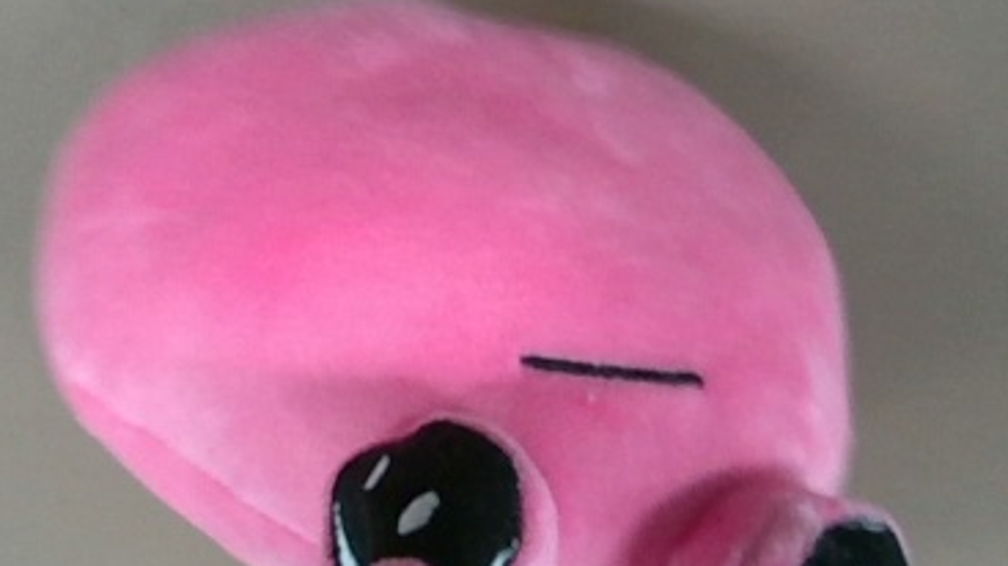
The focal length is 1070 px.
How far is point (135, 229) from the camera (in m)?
0.221
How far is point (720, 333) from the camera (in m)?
0.197
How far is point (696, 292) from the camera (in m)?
0.201
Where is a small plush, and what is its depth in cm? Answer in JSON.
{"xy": [427, 292], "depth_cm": 19.2}
